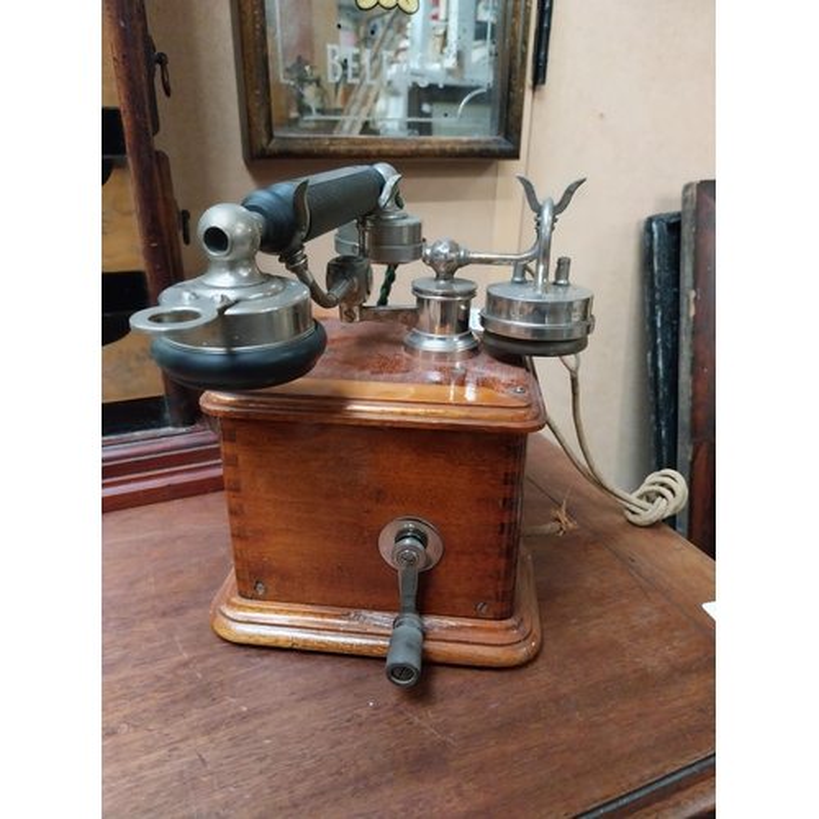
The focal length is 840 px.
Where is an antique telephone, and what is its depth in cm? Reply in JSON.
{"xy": [377, 425], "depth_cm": 47.4}
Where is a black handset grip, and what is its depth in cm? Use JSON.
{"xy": [320, 202], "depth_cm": 47.2}
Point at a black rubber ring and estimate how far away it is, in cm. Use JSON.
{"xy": [239, 364], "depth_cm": 40.5}
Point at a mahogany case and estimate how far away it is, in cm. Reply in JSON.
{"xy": [369, 484], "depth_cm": 49.5}
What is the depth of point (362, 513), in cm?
50.2
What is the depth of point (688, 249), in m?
0.881
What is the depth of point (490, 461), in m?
0.482
